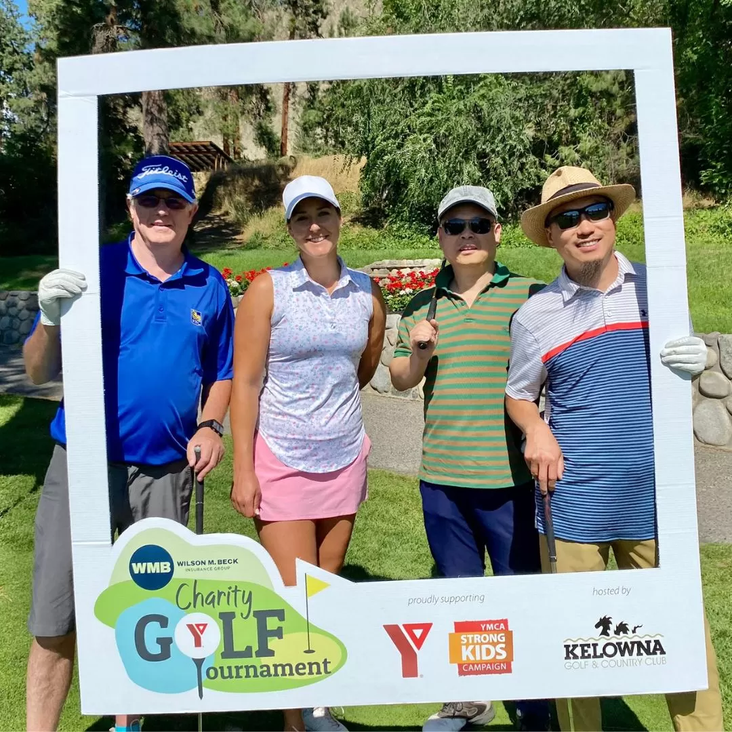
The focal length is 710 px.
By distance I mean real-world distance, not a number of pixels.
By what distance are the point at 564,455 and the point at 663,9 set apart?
15.1 metres

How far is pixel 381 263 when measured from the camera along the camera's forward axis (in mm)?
7004

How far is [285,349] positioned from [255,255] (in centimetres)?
576

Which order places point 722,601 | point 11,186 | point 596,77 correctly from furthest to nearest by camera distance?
point 11,186, point 596,77, point 722,601

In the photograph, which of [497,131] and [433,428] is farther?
[497,131]

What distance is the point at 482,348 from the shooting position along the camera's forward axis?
7.24 feet

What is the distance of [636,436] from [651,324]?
1.04 ft

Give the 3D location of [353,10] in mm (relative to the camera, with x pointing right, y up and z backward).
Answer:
(-311, 8819, -17531)

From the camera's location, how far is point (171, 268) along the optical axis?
7.09ft

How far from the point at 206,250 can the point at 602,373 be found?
7189mm

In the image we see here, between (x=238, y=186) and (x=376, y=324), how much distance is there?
22.5 feet

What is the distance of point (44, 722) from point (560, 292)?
208 cm

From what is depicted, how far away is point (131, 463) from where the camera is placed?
84.4 inches

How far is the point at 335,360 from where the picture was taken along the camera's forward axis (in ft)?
6.87

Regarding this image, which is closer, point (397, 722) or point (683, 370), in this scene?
point (683, 370)

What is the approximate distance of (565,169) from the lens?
83.4 inches

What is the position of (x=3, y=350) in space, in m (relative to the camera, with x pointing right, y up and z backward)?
(-5.16, 0.23, -10.06)

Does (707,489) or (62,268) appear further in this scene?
(707,489)

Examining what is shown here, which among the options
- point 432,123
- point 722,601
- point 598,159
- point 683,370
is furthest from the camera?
point 598,159

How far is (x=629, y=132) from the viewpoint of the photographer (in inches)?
229

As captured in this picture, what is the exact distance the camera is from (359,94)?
16.9ft

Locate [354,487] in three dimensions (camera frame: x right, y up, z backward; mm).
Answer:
(-37, -379, -2203)

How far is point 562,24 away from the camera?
15258 mm
